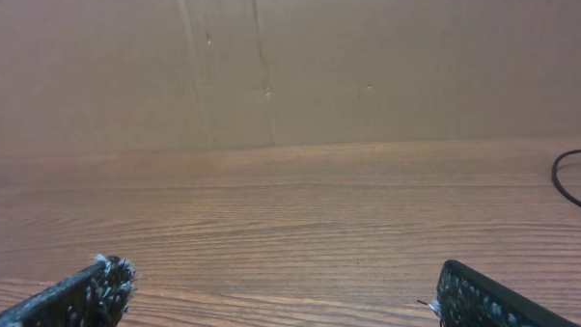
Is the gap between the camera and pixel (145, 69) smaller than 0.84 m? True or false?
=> true
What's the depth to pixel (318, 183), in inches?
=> 19.7 in or so.
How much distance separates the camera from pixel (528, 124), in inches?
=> Depth: 21.9 in.
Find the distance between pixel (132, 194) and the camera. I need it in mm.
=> Its depth is about 540 mm.
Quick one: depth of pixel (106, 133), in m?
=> 0.720 m.
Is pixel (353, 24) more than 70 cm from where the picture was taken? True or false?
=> false
